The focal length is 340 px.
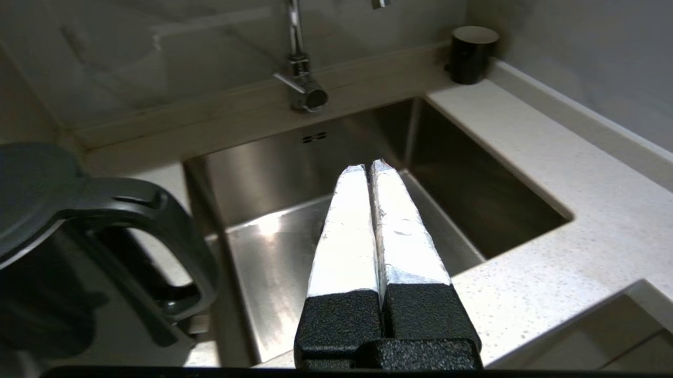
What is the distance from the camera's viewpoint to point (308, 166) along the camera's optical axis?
2.411ft

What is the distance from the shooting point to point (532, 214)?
1.791 ft

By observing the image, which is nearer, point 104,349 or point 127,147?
point 104,349

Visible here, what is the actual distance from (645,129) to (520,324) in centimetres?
39.2

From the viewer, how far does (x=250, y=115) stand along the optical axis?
0.674 meters

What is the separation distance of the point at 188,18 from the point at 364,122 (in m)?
0.369

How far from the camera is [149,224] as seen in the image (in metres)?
0.218

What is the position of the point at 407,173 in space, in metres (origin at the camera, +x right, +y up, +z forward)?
(0.174, 0.051, 0.859)

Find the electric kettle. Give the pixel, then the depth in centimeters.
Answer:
(47,236), 19.6 centimeters

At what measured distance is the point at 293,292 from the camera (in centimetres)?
65.0

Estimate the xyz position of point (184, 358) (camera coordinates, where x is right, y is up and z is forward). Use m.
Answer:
(-0.158, -0.170, 0.349)

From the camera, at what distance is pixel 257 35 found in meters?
0.619

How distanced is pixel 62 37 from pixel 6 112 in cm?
13.9

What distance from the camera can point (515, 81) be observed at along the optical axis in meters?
0.692

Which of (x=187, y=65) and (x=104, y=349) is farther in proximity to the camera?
(x=187, y=65)

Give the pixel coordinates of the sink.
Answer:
[336,173]

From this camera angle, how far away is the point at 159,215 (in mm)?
220

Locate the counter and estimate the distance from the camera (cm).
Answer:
[552,173], 53.8 cm

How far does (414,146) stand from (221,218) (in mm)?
463
